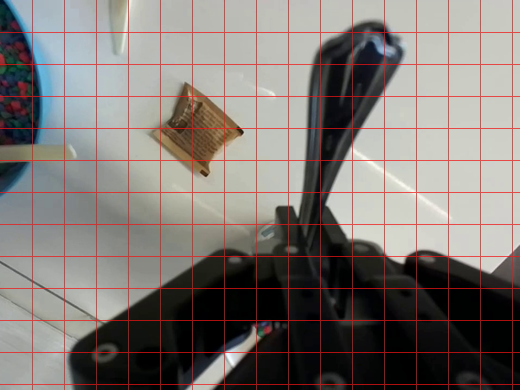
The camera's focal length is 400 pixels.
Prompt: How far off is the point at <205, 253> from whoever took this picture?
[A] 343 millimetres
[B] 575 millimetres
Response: [A] 343 millimetres

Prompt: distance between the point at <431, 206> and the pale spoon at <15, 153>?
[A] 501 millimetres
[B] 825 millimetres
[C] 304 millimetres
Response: [C] 304 millimetres

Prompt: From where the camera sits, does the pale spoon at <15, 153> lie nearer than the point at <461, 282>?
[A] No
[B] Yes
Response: [A] No

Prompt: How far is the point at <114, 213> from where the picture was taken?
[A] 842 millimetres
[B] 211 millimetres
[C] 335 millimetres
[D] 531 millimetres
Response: [C] 335 millimetres

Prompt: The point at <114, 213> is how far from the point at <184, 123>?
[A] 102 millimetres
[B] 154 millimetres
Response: [A] 102 millimetres

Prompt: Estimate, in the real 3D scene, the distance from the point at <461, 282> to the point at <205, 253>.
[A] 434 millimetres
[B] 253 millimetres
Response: [B] 253 millimetres

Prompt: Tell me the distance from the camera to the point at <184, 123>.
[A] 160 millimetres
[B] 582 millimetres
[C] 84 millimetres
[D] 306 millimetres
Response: [D] 306 millimetres

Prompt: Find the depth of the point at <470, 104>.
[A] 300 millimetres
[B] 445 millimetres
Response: [A] 300 millimetres

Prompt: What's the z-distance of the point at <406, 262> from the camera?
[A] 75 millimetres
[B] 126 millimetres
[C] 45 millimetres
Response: [B] 126 millimetres

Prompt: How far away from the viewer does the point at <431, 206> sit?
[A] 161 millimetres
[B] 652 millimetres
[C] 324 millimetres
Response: [C] 324 millimetres

